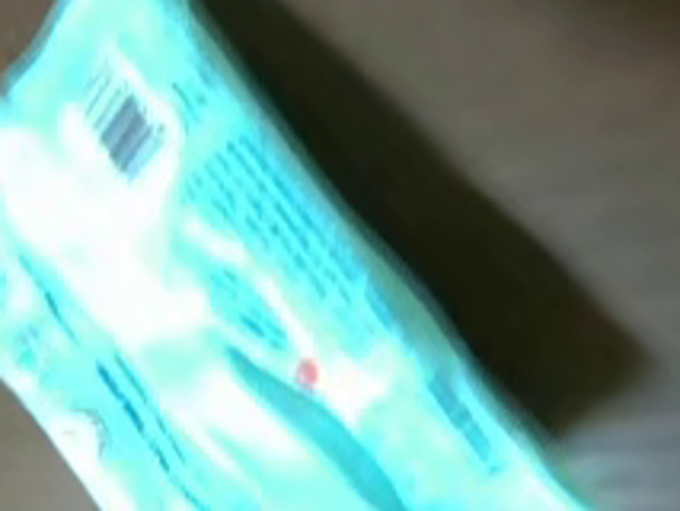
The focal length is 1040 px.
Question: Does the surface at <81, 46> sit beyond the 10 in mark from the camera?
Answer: No.

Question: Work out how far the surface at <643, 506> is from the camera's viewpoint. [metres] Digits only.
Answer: 0.187

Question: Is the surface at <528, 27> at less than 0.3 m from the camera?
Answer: Yes.

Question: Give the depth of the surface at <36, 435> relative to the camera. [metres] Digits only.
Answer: 0.215

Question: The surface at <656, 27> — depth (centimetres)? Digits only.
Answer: 17.4

